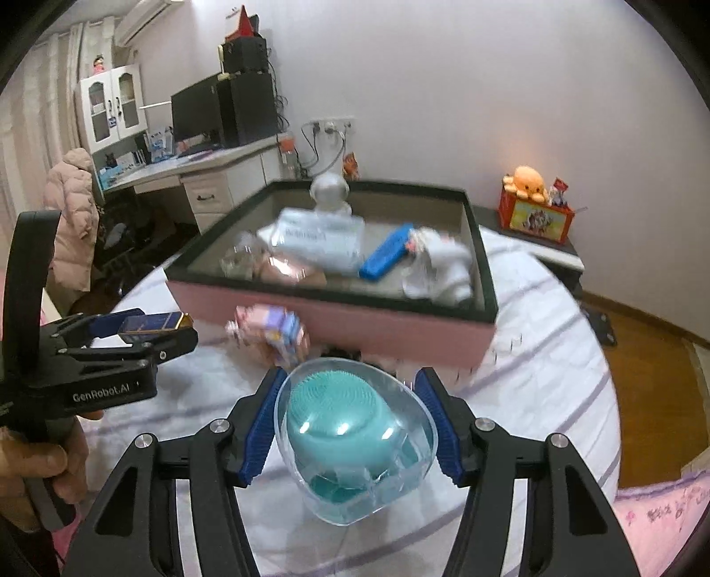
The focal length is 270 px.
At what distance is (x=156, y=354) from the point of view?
130 mm

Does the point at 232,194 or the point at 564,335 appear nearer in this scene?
the point at 564,335

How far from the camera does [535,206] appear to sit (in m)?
0.876

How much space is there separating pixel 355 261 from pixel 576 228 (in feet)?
4.702

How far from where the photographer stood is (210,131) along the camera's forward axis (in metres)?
1.210

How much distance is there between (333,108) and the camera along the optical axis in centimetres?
110.0

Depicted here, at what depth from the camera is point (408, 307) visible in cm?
16.7

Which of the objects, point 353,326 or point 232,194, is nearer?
point 353,326

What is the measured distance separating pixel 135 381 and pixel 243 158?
119.4 cm

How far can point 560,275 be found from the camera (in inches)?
34.45

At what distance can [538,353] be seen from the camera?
188 millimetres

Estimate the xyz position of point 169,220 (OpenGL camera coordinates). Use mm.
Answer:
(-1664, 775, -2053)

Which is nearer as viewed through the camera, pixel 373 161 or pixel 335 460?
pixel 335 460

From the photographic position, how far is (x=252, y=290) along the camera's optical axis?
19.0 centimetres

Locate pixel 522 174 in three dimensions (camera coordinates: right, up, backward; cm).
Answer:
(69.8, 52.6, -85.1)

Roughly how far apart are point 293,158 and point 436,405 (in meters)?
1.447

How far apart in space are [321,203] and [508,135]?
113.1cm
